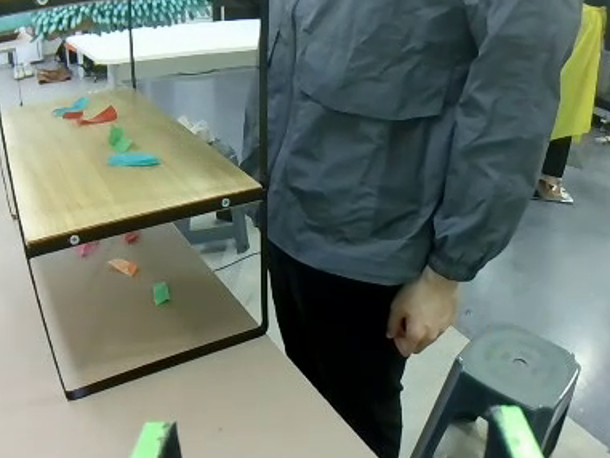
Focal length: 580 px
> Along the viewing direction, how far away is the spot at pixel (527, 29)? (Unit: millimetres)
509 mm
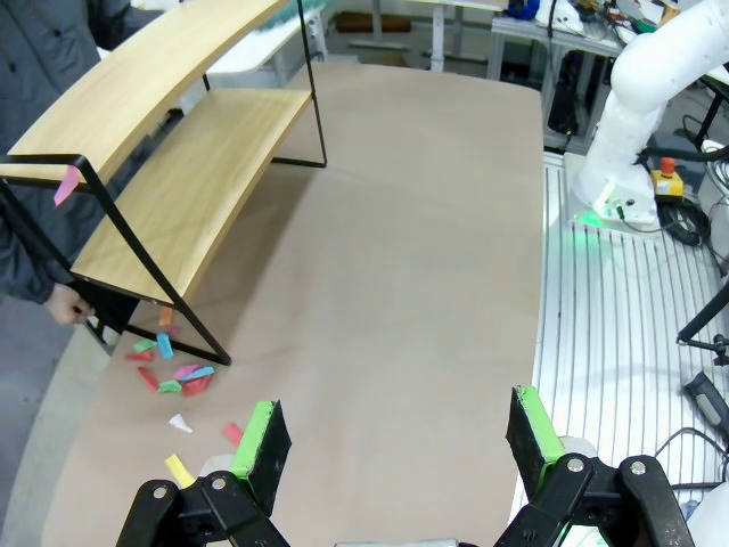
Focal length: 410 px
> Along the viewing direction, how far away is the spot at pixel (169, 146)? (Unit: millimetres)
553 mm
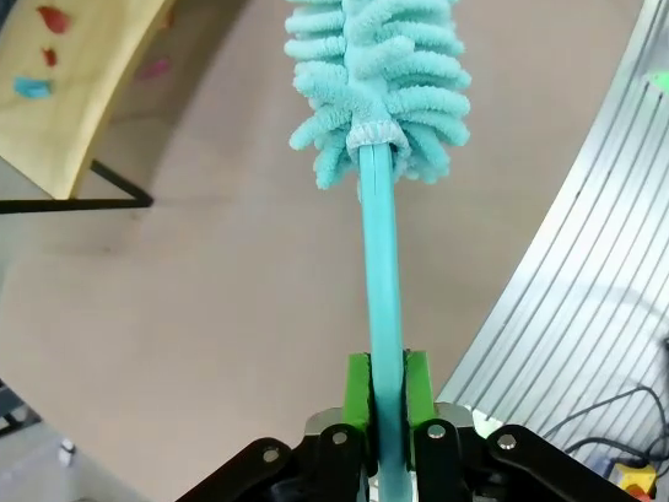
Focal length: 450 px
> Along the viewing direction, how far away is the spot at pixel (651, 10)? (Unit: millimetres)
520 mm
